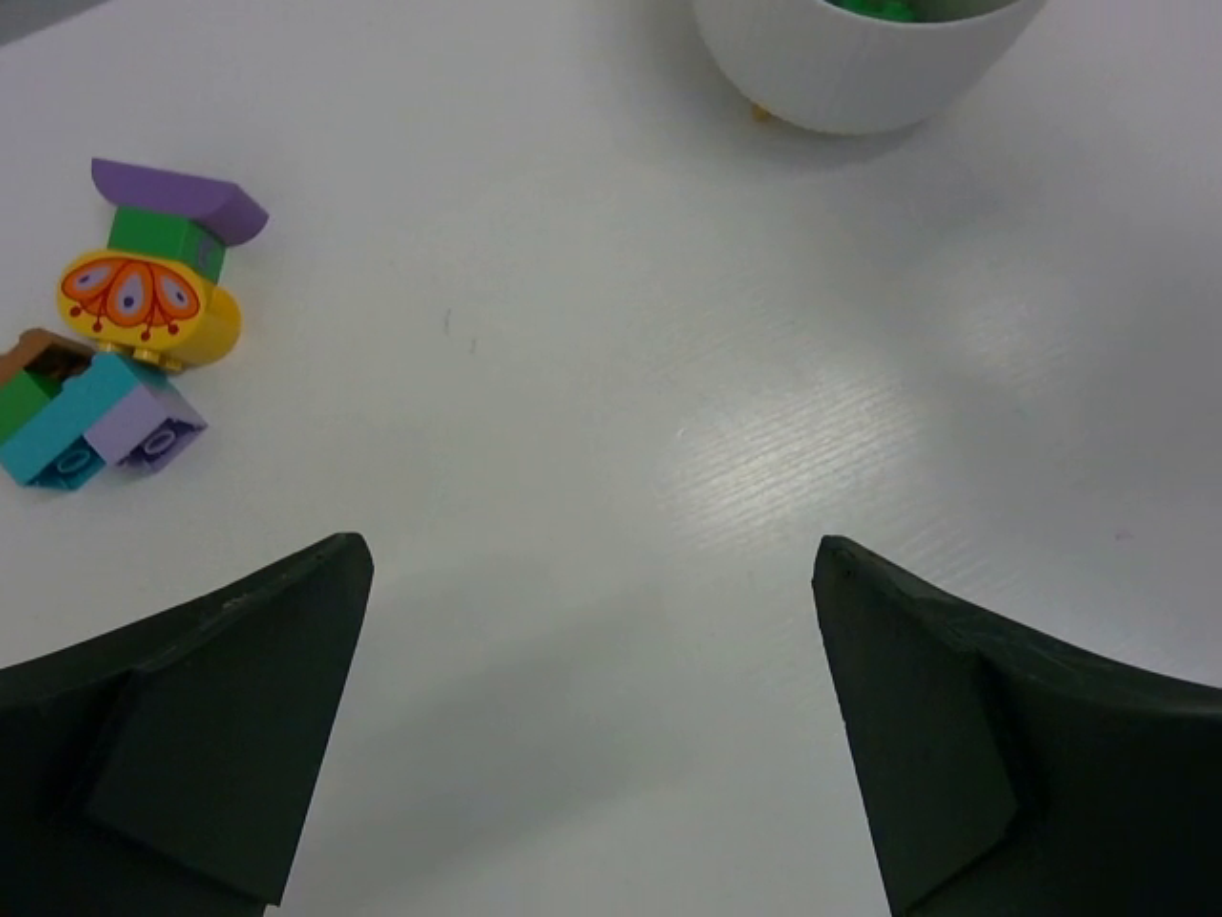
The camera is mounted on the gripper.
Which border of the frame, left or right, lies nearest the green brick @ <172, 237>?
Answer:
left
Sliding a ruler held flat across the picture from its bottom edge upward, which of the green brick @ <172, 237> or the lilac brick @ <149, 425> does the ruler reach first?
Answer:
the lilac brick
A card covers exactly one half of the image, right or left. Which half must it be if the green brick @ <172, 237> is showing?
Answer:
right
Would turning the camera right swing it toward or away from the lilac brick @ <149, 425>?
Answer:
away from
